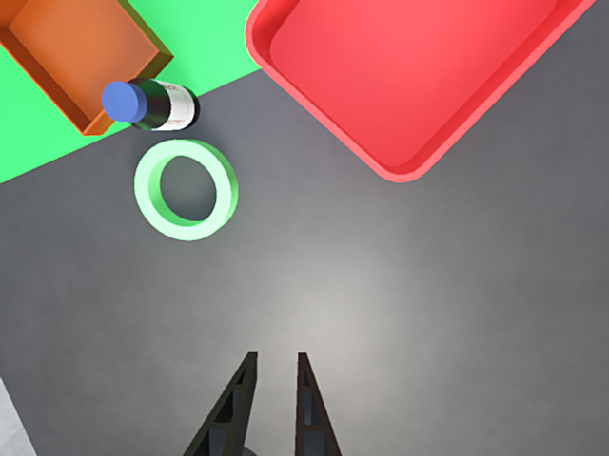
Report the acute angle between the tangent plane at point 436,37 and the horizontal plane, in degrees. approx. 0°
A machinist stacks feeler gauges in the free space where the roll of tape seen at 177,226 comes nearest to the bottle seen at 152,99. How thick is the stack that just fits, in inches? approx. 0.4 inches
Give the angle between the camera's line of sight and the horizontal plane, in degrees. approx. 73°
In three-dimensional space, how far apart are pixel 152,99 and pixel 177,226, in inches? approx. 5.5 inches
